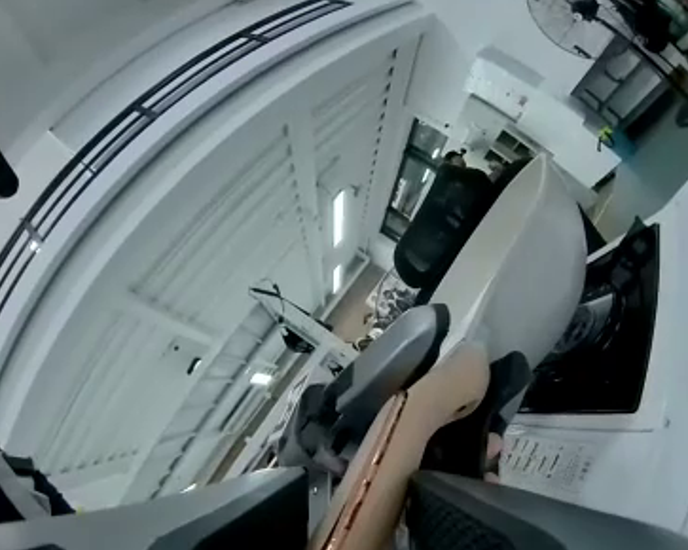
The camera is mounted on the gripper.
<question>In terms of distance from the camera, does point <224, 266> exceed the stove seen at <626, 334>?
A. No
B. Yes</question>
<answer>B</answer>
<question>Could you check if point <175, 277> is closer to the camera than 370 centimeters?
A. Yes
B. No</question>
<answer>A</answer>
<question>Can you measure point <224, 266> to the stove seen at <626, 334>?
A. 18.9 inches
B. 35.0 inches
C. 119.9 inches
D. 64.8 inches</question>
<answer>C</answer>
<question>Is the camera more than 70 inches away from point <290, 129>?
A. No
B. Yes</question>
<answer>B</answer>
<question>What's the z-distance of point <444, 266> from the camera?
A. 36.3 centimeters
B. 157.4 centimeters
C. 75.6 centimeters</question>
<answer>C</answer>
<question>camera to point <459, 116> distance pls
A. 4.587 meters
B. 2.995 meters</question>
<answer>B</answer>
